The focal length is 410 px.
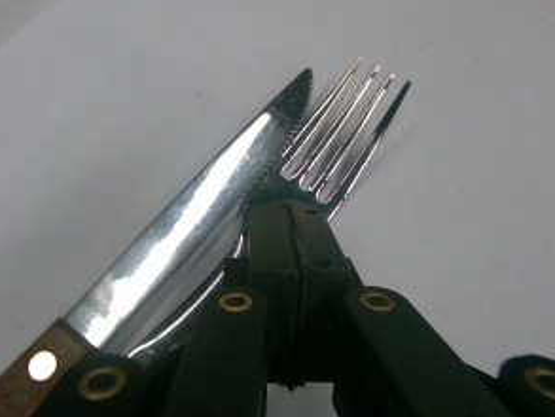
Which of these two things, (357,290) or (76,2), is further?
(76,2)

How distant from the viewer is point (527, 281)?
12.2 centimetres

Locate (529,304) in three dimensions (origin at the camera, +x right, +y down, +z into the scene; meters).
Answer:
(0.069, 0.026, 0.119)

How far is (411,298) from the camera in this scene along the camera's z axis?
11.4 cm

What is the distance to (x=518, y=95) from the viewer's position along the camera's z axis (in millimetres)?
152

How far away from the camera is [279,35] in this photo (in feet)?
0.491

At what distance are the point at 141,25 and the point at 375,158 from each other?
0.094m

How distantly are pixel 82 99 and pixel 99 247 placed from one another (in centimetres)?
5.1

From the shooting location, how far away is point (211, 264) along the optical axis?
9.8 centimetres

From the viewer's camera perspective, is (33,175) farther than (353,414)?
Yes

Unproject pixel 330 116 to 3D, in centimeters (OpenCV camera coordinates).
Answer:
(1.7, -3.0, 13.7)

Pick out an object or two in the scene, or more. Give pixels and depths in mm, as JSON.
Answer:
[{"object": "knife", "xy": [192, 217], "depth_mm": 113}]

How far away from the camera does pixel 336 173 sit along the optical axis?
0.128 meters

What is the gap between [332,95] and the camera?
0.462 feet

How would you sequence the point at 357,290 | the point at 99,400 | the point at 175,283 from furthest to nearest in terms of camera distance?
the point at 175,283
the point at 357,290
the point at 99,400

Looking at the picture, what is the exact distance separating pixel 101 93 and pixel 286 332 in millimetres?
99

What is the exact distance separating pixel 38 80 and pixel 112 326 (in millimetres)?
88

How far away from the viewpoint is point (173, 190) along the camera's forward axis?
118mm
